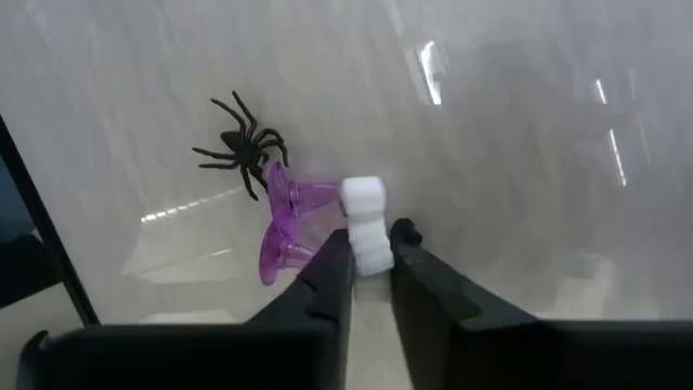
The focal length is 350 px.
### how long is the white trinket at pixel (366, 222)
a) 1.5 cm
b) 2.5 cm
b)

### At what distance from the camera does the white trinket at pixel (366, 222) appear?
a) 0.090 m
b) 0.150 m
a)

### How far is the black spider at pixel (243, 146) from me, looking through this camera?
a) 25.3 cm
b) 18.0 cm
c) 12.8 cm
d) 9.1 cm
d)

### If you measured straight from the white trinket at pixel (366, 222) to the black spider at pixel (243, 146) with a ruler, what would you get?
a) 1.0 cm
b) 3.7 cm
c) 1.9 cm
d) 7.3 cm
b)

